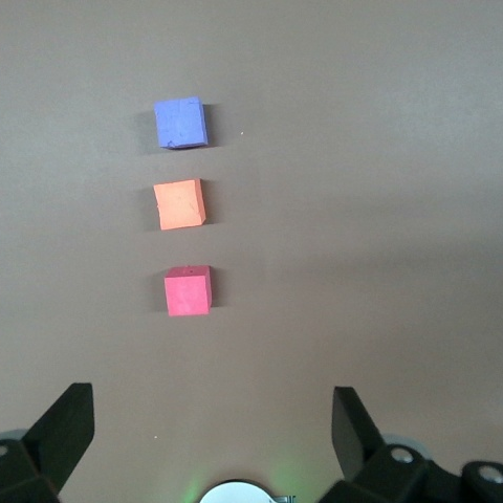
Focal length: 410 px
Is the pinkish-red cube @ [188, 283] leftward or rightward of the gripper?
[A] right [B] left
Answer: B
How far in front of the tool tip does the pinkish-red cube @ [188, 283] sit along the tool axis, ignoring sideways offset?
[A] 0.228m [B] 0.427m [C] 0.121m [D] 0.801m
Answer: B
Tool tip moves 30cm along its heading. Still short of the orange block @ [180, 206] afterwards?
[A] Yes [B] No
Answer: A
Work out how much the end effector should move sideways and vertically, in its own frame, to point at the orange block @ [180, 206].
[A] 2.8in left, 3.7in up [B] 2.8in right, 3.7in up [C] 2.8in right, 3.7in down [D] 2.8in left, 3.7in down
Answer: A
